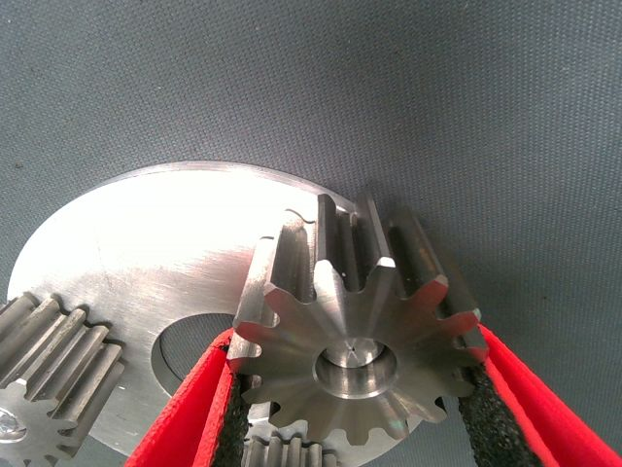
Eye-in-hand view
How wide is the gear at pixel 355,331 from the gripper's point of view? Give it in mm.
48 mm
